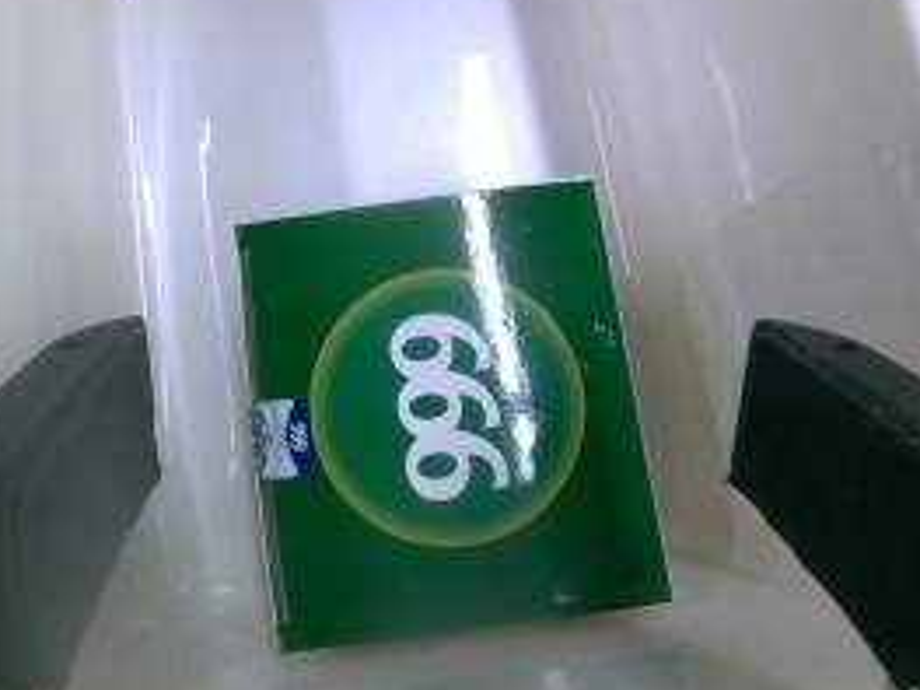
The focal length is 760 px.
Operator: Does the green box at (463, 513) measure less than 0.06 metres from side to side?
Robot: No
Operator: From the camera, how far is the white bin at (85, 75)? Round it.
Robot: 22 centimetres
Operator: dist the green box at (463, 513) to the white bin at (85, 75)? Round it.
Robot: 17 centimetres
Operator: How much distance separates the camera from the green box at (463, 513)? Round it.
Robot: 15 centimetres
